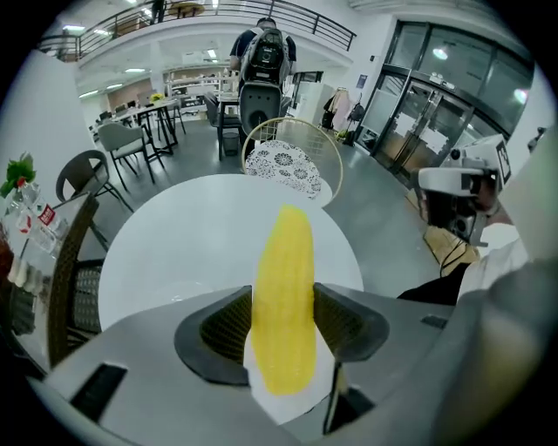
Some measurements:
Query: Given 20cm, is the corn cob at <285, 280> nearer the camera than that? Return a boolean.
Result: true
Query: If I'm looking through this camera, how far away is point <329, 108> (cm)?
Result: 330.8cm
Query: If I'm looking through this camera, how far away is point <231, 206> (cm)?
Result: 27.8cm
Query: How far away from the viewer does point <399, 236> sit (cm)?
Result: 142.9cm
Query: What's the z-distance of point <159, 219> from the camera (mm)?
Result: 219mm
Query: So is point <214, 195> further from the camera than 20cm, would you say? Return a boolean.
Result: true
